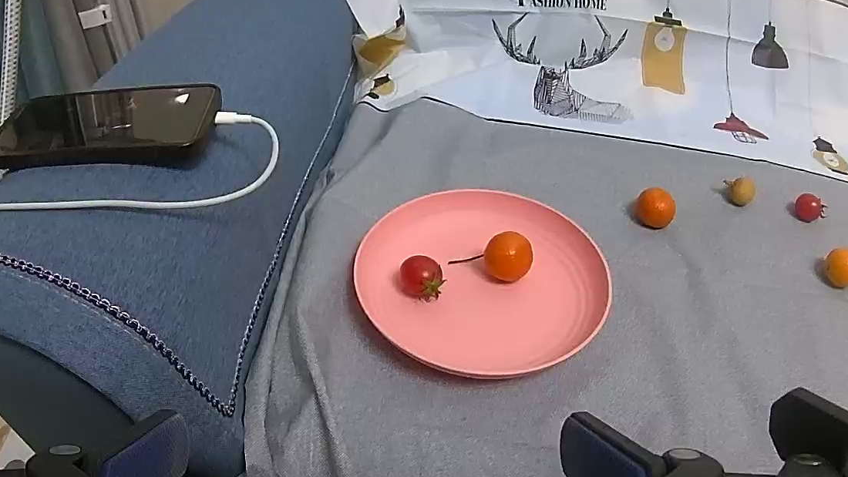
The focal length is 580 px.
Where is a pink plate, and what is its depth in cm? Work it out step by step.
Location: (485, 327)
Opposite edges: (355, 283), (610, 283)
Size in pixels = 610 - 355 = 255 px
Actual size ≈ 19.9 cm
Distance from the camera = focal length * actual size / size in pixels = 580 * 19.9 / 255 = 45.3 cm
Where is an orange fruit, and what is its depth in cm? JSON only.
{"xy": [656, 206], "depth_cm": 49.3}
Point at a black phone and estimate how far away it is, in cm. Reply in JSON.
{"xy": [133, 122], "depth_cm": 33.7}
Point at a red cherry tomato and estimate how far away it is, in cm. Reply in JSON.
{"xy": [421, 275], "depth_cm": 43.3}
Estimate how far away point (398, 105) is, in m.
0.656
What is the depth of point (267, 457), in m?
0.340
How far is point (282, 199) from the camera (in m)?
0.446
